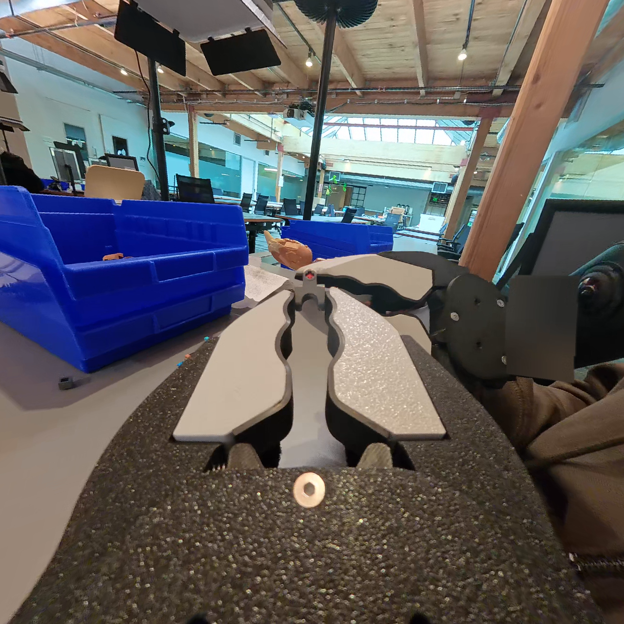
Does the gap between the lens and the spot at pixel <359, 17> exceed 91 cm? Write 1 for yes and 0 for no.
1

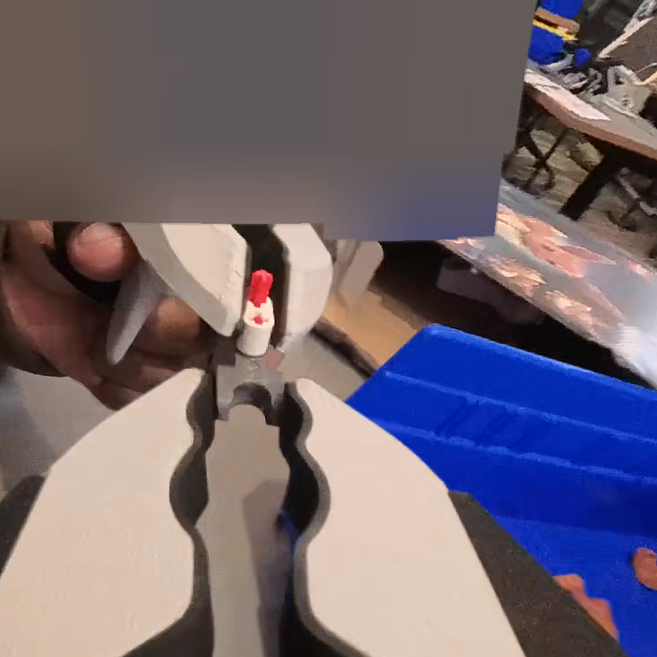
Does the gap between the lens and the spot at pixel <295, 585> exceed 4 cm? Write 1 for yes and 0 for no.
1

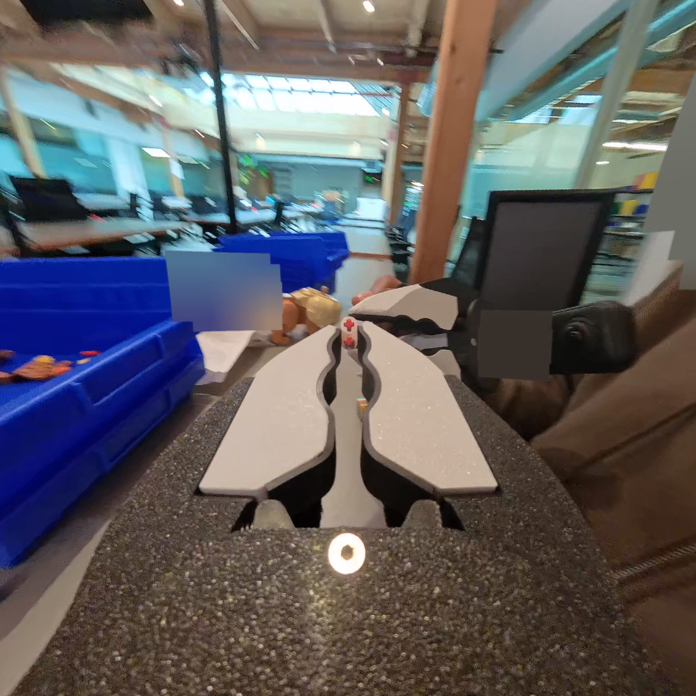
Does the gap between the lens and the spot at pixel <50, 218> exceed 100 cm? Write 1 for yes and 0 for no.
1

